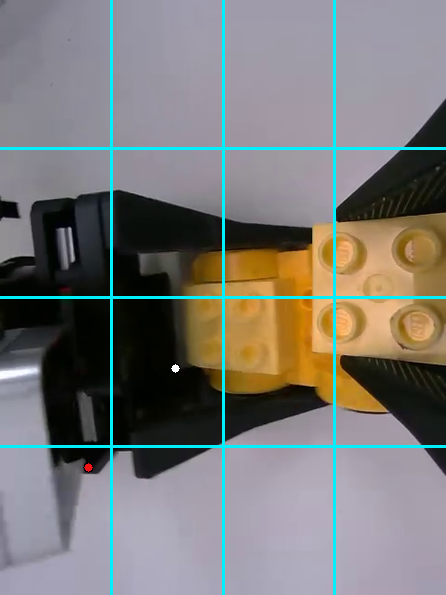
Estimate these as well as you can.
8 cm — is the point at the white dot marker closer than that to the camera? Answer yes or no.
No
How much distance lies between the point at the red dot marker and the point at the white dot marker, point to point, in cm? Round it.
About 7 cm, straight-line.
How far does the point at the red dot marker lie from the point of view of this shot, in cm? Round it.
Roughly 13 cm from the viewpoint.
